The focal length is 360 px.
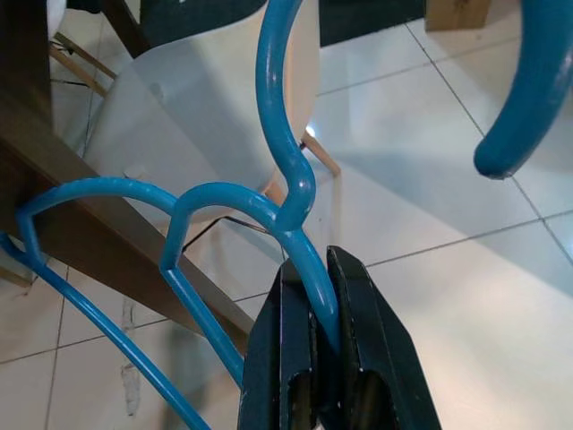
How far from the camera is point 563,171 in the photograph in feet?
2.675

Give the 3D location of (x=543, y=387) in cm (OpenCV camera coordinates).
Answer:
(44.7, 30.6, 62.0)

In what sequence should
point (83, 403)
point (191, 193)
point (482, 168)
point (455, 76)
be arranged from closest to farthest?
point (482, 168) < point (191, 193) < point (83, 403) < point (455, 76)

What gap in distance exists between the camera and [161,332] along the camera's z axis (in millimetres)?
820

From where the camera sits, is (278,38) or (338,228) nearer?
(278,38)

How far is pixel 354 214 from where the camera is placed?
2.854 ft

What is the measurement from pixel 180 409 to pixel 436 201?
2.634 feet

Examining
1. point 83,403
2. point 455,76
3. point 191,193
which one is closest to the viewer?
point 191,193

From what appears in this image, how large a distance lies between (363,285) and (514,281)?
79.2 centimetres

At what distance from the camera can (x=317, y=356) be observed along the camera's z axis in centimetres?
7.7

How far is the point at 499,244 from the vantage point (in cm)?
76.7

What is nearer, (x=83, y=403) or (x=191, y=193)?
(x=191, y=193)

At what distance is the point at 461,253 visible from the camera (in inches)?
30.44

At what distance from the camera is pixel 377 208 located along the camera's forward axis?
2.839 ft

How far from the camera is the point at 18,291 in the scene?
94.0 cm

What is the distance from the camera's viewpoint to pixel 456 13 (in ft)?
3.521

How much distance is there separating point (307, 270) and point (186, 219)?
48 millimetres

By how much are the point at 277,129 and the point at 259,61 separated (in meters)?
0.013

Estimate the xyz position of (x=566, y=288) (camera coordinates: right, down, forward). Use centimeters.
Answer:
(54.5, 15.4, 69.5)

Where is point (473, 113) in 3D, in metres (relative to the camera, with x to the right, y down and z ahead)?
(0.492, -0.247, 0.935)

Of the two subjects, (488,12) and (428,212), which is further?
(488,12)

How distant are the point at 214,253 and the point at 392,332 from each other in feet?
2.757
